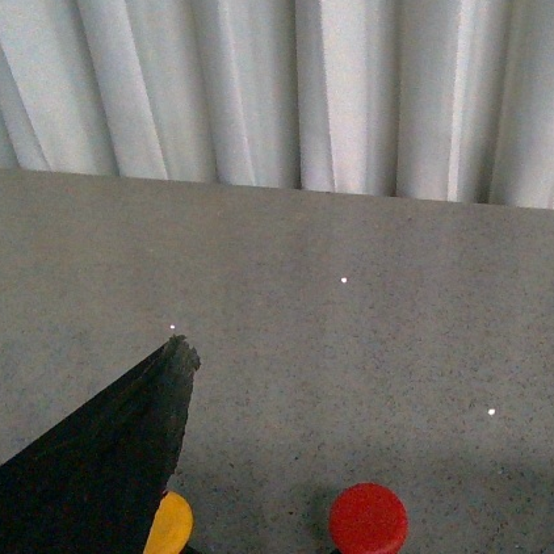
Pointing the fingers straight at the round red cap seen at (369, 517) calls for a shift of 0.1 centimeters left and 16.7 centimeters down.
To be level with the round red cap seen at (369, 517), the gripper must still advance 7.3 centimeters.
